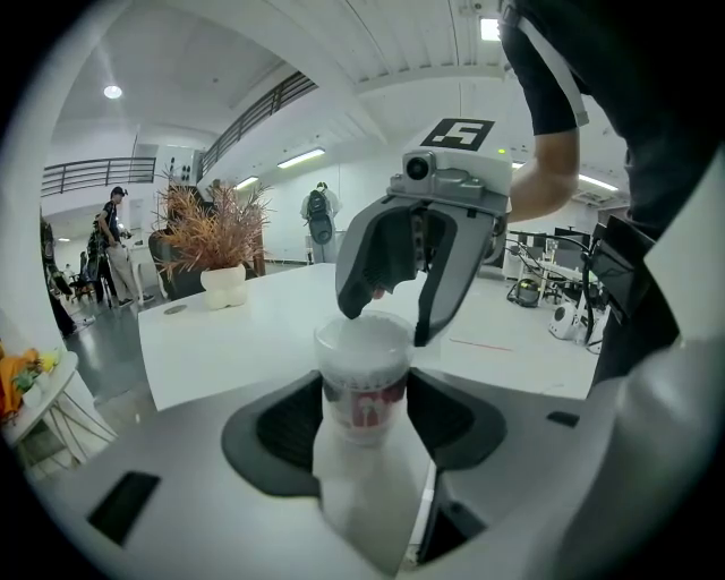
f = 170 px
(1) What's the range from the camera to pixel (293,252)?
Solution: 153.4 in
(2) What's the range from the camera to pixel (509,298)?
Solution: 97.3 in
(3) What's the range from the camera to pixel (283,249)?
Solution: 158.1 in
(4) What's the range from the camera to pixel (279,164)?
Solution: 108.0 in
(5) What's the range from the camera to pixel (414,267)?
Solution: 6.1 in
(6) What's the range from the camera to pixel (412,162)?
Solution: 4.7 in
